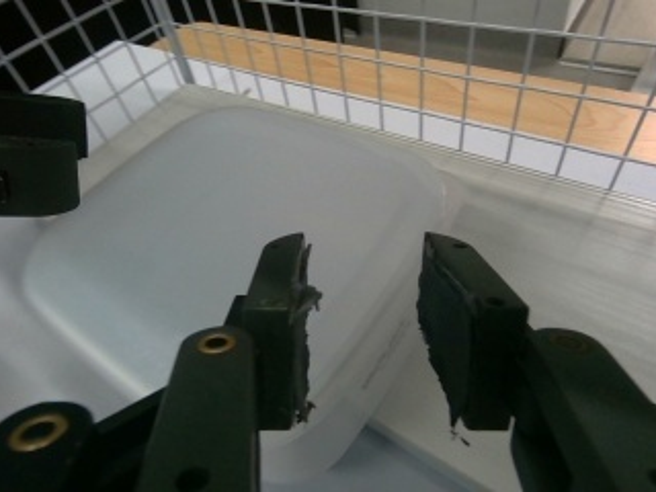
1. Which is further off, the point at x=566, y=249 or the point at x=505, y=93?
I'd go with the point at x=505, y=93.
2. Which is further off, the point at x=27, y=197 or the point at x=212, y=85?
I'd go with the point at x=212, y=85.
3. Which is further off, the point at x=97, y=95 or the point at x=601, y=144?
I'd go with the point at x=97, y=95.
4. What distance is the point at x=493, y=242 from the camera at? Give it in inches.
Close to 8.0 inches.
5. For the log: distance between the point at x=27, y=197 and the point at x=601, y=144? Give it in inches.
12.4 inches
